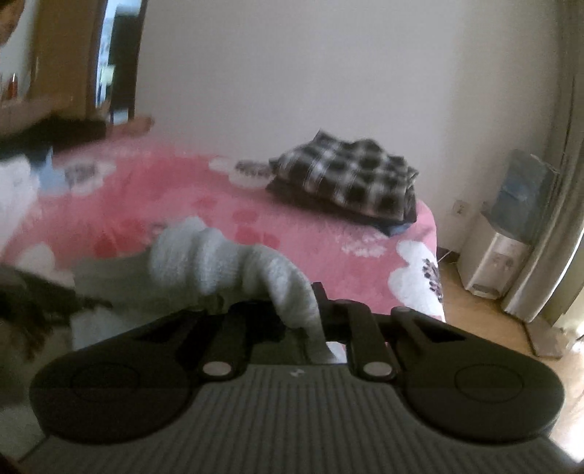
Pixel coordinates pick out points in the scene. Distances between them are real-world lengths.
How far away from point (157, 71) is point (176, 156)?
1327mm

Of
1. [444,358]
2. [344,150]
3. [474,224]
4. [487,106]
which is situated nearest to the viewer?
[444,358]

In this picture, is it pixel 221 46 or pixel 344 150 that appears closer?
pixel 344 150

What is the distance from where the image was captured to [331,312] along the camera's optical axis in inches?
3.62

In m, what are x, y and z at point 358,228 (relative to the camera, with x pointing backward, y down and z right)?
(-0.486, 0.001, 0.115)

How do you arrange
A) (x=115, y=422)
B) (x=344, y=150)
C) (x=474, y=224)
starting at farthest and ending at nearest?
(x=474, y=224) > (x=344, y=150) > (x=115, y=422)

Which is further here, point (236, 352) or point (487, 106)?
point (487, 106)

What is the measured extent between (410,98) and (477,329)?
1.12 metres

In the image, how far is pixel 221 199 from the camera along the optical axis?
516 millimetres

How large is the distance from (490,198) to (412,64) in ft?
2.62

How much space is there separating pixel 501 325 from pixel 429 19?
4.972 feet

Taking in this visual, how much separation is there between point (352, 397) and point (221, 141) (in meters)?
1.67

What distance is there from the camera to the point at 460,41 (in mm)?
907

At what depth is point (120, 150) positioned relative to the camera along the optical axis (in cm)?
70.9

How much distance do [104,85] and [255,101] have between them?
138.2cm

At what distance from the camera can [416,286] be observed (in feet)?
1.18

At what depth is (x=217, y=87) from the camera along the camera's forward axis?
1.42m

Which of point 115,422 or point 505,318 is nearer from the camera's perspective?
point 115,422

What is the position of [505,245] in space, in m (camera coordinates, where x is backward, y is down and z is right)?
(-1.005, 0.082, 0.989)

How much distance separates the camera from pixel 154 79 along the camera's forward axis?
1526mm

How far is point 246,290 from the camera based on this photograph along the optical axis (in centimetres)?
9.9

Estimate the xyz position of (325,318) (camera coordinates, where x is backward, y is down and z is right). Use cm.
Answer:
(-9.0, 3.1, 1.1)

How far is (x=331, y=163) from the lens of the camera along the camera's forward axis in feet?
1.69
